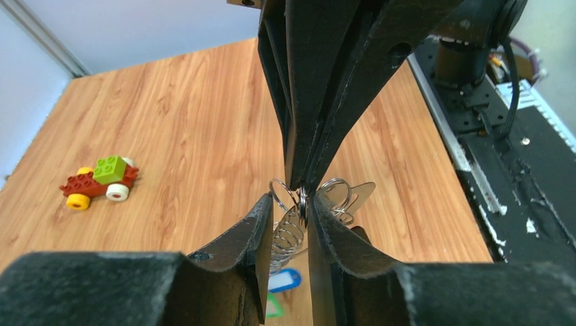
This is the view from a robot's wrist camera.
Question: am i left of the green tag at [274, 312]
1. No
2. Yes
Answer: 1.

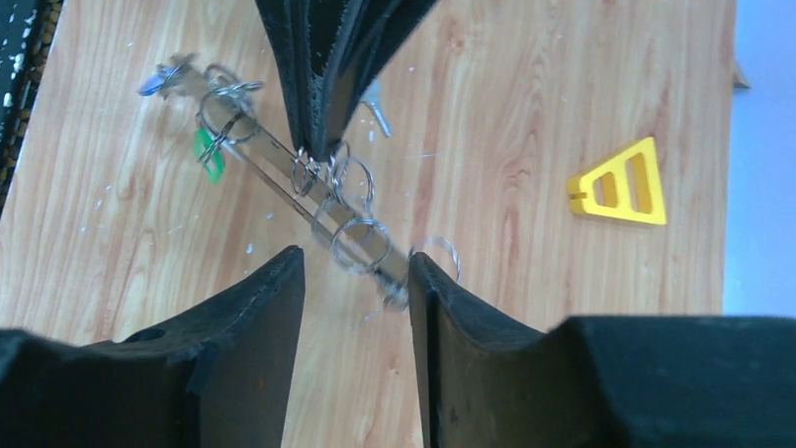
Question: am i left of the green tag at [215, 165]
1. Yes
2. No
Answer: 2.

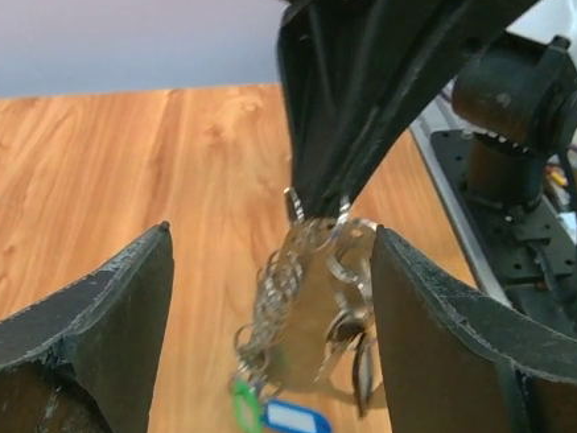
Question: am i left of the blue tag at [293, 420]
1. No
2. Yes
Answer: 2.

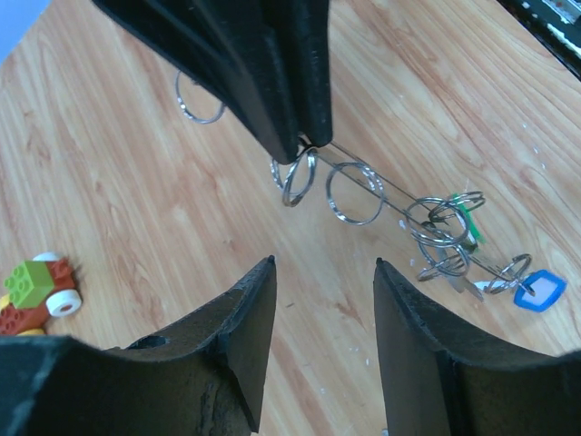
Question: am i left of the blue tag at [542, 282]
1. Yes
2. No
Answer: 1.

